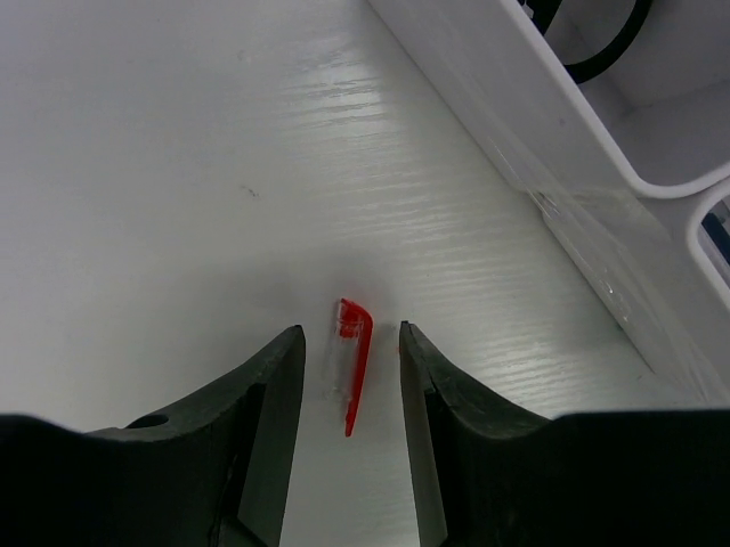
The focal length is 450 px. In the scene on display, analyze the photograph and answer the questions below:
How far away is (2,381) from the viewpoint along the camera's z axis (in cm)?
15.9

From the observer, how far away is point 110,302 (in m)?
0.15

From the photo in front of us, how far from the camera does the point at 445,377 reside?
0.10 metres

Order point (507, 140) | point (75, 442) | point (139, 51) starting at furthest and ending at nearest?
1. point (139, 51)
2. point (507, 140)
3. point (75, 442)

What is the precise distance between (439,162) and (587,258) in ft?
0.18

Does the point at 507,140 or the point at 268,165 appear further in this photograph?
the point at 268,165

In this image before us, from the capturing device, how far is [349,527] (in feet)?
0.57

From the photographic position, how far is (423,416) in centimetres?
8.5

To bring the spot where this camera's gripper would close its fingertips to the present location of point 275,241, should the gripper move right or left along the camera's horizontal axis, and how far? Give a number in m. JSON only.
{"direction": "left", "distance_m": 0.026}

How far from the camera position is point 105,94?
143 mm

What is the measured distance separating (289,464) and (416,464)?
0.121 feet

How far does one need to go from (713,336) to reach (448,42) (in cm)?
9.0

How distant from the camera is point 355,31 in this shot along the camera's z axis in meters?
0.14

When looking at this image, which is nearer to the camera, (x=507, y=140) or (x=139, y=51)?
(x=507, y=140)

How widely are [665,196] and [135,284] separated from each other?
0.505 feet

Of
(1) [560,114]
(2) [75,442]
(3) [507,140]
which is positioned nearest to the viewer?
(2) [75,442]

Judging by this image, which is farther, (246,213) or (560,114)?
(246,213)

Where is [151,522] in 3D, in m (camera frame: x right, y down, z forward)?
(-0.025, 0.029, 0.052)

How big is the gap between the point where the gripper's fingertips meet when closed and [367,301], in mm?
15

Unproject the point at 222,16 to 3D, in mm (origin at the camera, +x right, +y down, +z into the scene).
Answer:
(-45, -82, 140)

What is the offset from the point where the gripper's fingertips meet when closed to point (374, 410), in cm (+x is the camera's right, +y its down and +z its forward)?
(0.8, 3.0, 1.7)

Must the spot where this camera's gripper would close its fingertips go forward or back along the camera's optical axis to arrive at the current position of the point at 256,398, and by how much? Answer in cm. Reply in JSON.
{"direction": "back", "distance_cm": 6.1}

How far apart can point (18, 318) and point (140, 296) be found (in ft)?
0.14

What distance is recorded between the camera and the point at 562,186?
0.11 m

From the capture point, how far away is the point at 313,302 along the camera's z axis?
158 millimetres

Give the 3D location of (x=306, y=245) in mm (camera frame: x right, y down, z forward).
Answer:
(-21, -11, 154)

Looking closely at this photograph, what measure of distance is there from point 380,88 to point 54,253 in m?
0.12
